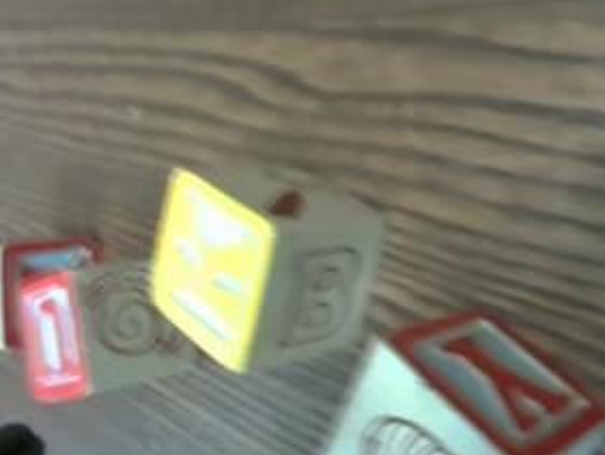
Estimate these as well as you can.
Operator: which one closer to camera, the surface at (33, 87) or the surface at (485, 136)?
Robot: the surface at (485, 136)
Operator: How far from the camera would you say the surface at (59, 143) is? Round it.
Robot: 24 centimeters
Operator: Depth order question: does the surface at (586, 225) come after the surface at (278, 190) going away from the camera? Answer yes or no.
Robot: no
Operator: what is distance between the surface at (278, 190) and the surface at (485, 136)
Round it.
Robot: 4 centimeters
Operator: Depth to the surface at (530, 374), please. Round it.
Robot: 11 centimeters
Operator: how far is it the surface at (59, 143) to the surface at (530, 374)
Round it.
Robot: 18 centimeters
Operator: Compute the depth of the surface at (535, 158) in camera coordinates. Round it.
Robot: 11 centimeters
